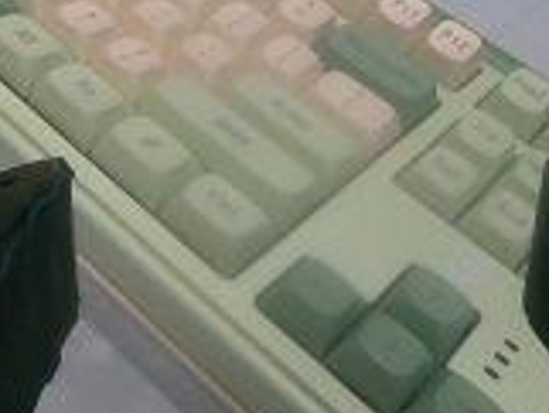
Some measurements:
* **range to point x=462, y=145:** 8.0 inches
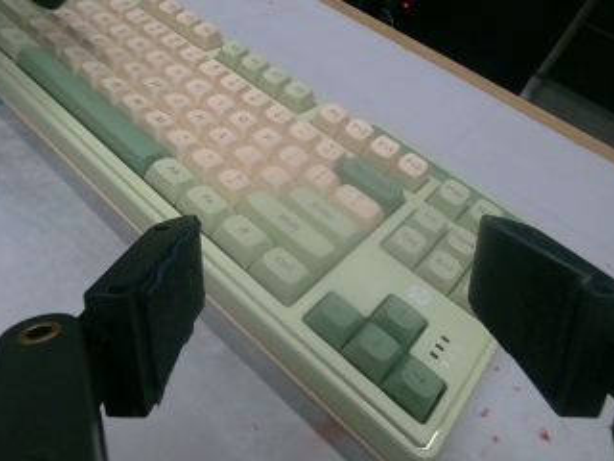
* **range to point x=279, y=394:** 6.5 inches
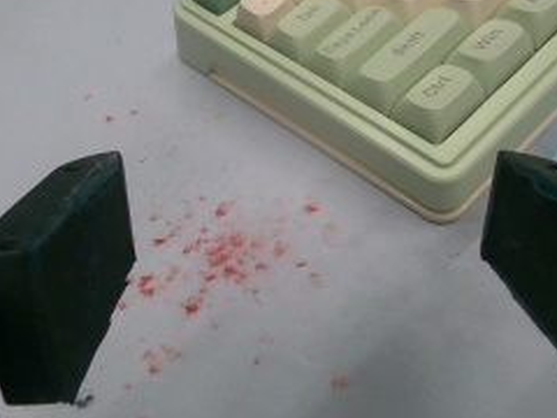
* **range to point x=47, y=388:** 3.0 inches
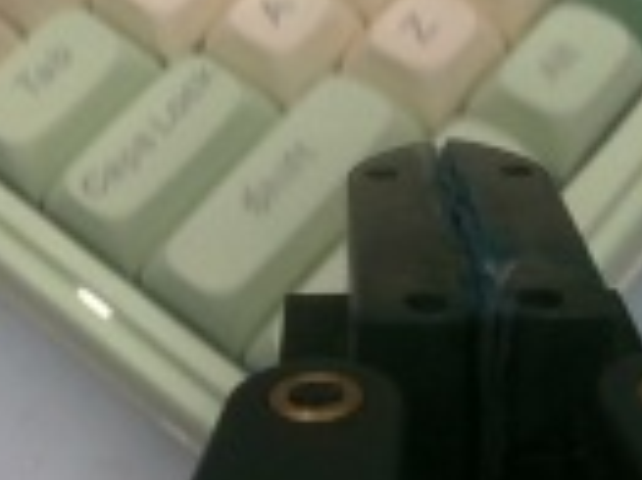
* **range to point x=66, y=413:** 6.5 inches
